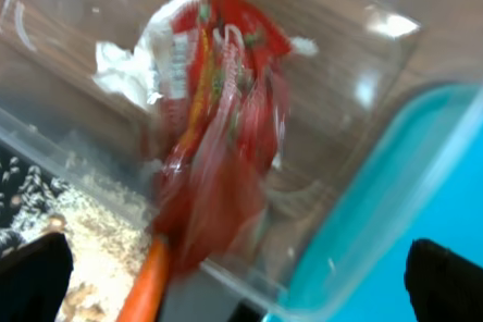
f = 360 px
Q1. How far forward of the tool tip is the orange carrot at (157, 263), along the tool axis, in m?
A1. 0.122

Q2. Identify whether the end effector should move up or down in the wrist image to point at the orange carrot at (157, 263).
A2. down

Q3. If the gripper were to line up with the orange carrot at (157, 263), would it shift left or right?
A3. left

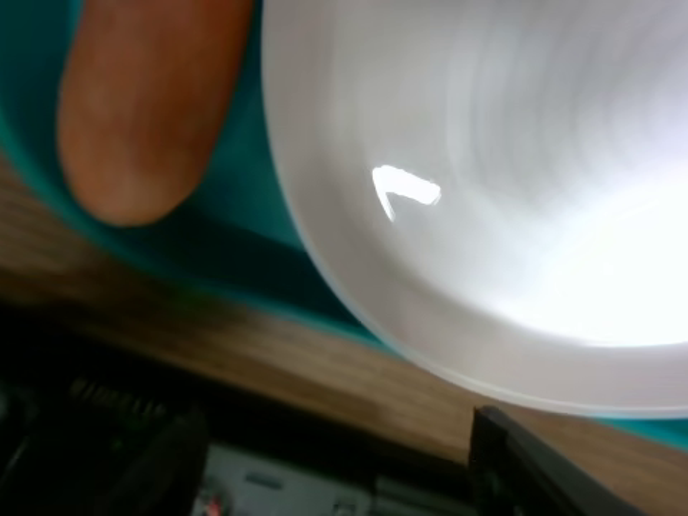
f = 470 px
Q4. How far forward of the tool tip is the plate at (533, 145), along the tool axis, in m?
A4. 0.040

Q5. Identify whether the end effector should move up or down in the wrist image to point at the plate at (533, 145).
A5. up

Q6. If the gripper were to line up with the plate at (533, 145), would it shift left or right?
A6. right

